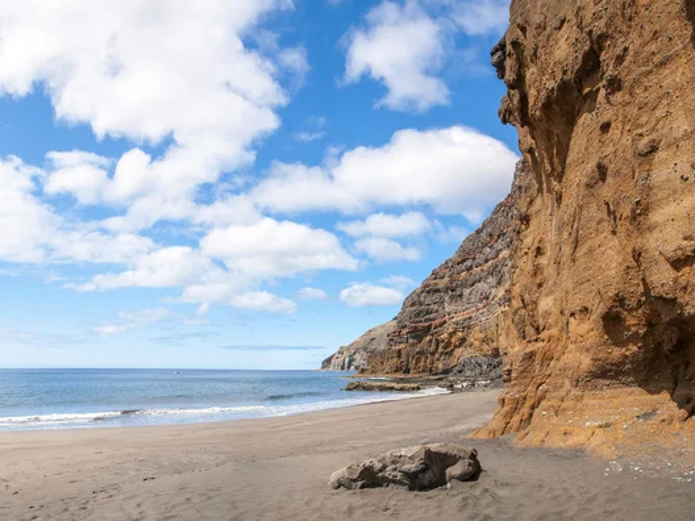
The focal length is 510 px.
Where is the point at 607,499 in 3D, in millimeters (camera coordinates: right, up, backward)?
(3234, -2977, -6453)

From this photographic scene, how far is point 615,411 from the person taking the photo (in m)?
8.43

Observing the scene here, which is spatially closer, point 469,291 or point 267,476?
point 267,476

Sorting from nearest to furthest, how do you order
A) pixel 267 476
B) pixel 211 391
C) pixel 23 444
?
pixel 267 476 < pixel 23 444 < pixel 211 391

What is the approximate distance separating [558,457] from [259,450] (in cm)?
789

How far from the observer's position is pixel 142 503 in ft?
26.4

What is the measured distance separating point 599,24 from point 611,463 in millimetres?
7184

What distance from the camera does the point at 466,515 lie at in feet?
21.1

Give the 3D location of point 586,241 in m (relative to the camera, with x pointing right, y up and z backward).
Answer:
(4.27, 0.34, -9.25)

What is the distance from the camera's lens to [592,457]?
26.4 ft

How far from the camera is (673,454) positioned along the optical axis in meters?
7.19

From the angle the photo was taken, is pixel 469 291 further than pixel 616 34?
Yes

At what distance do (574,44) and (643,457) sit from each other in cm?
730

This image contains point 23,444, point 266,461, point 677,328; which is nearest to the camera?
point 677,328

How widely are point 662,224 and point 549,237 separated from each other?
4.63 metres

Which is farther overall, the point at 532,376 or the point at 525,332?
the point at 525,332

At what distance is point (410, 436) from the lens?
1443 centimetres

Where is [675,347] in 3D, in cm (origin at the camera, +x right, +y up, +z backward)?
(498, -133, -790)

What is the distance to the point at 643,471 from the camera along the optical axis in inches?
279

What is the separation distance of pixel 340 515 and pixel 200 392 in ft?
186

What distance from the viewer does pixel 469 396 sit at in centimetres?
2864

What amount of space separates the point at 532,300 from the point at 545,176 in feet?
9.70

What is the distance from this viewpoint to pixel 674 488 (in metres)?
6.39
